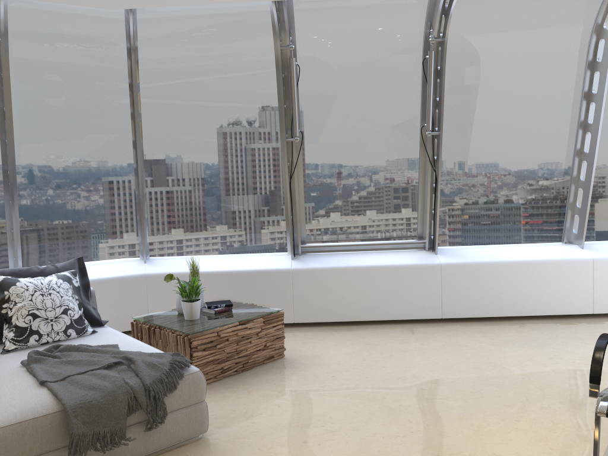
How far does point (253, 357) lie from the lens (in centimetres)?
431

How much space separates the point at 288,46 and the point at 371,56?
860mm

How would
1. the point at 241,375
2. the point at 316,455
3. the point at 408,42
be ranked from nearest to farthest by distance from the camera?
the point at 316,455, the point at 241,375, the point at 408,42

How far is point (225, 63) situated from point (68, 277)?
8.56 feet

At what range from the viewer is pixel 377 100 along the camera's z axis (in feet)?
17.7

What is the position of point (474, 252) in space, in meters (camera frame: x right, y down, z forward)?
(1.82, 0.26, 5.63)

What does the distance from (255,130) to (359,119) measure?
42.9 inches

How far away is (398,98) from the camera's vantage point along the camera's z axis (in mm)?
5373

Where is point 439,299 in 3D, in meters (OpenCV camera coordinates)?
(1.40, 0.74, 5.45)

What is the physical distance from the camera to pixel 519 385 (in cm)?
373

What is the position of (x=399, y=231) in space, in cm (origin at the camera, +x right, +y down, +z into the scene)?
(107, 4, 588)

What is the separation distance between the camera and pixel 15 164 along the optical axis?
5.07 m

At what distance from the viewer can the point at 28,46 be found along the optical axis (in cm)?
479

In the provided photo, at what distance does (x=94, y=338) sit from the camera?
12.2 feet

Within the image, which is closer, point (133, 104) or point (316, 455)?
point (316, 455)

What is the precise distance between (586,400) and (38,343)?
3649 mm

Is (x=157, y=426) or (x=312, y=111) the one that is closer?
(x=157, y=426)

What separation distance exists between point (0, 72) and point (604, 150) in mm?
5972

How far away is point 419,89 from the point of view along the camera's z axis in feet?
17.5

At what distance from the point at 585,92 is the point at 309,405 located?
416 centimetres

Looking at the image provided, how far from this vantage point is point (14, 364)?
10.5 feet

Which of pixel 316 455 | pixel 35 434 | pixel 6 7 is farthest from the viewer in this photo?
pixel 6 7

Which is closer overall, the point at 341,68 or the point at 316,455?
the point at 316,455
